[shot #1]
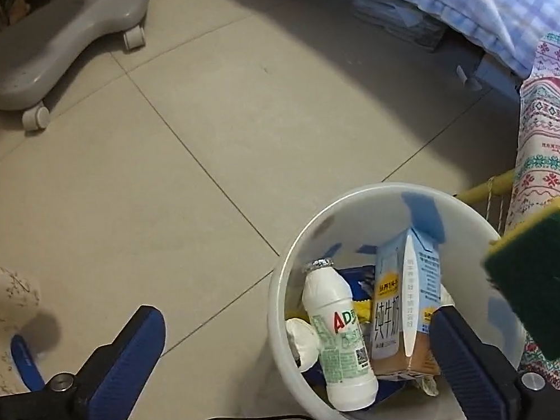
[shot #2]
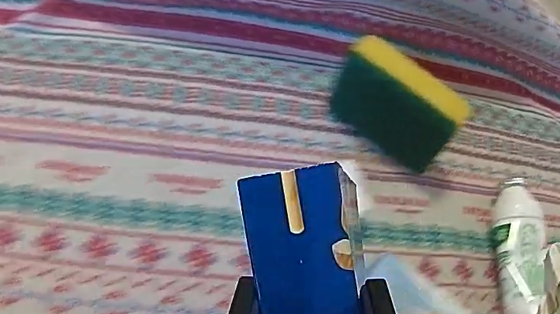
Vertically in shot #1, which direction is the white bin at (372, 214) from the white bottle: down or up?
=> up
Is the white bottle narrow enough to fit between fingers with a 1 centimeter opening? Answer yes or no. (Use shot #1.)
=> No.
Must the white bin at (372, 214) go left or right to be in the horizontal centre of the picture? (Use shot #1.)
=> left
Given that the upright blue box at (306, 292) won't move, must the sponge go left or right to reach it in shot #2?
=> left
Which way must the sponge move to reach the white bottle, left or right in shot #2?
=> right
